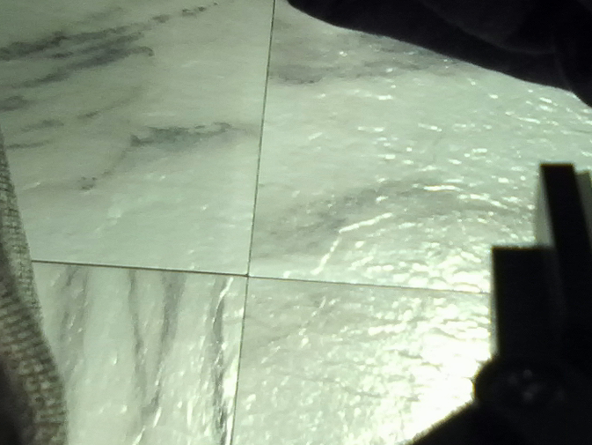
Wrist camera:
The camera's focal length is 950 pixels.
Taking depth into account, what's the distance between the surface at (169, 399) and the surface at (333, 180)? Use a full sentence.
The distance from the surface at (169, 399) to the surface at (333, 180) is 77 millimetres.
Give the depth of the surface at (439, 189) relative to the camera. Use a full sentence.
Along the camera's viewing axis, the surface at (439, 189) is 289 millimetres out.
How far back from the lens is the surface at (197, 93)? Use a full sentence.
From where the picture was taken, the surface at (197, 93) is about 271 millimetres away.
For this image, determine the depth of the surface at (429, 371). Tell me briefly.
The depth at the surface at (429, 371) is 289 millimetres.
